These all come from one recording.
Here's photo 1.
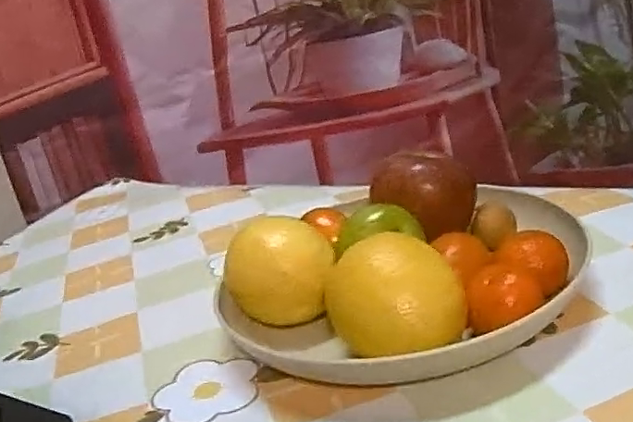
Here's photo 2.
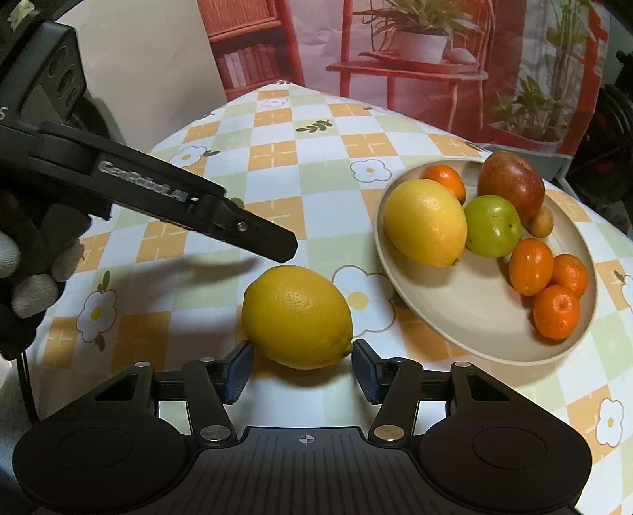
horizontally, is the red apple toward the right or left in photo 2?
Right
